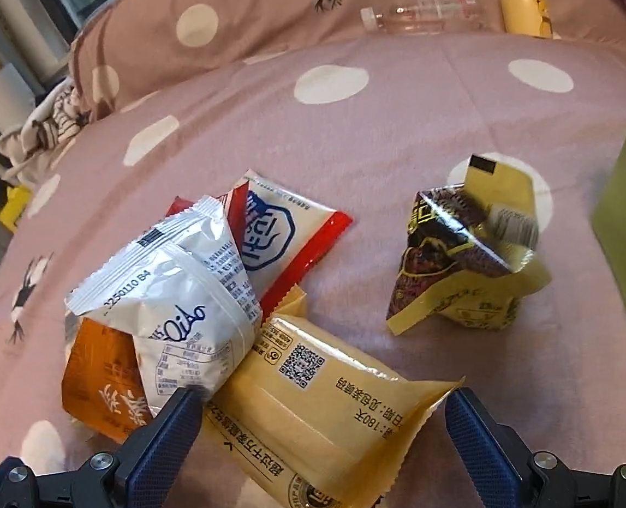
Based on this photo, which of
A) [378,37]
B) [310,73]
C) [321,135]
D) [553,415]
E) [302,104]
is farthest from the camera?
[378,37]

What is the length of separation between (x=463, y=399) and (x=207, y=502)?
0.404 ft

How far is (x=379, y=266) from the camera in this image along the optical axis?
16.7 cm

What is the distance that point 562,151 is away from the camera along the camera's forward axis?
0.180m

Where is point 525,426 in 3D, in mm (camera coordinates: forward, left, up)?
(104, -87, -68)

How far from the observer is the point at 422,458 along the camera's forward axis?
0.110 meters

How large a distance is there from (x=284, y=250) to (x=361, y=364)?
0.080 meters

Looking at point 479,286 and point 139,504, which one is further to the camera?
point 479,286

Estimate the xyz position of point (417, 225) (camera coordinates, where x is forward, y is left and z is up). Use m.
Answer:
(0.129, -0.041, 0.012)

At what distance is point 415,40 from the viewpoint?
31.9 centimetres

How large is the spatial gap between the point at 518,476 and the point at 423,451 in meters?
0.062

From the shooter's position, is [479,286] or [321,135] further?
[321,135]

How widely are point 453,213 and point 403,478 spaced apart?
0.105m

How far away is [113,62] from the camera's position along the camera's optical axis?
1.385 ft

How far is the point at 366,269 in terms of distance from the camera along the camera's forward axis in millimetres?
168

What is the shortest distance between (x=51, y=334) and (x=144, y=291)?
7.75 inches

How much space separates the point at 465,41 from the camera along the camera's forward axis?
30.1cm

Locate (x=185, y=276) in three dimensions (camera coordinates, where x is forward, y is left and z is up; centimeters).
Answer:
(11.3, 4.5, -0.7)

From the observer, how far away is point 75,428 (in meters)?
0.159

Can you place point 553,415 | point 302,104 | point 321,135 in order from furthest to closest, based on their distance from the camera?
point 302,104
point 321,135
point 553,415

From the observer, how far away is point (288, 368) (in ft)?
0.387

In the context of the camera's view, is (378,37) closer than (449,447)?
No

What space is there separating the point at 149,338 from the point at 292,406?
5.6 cm
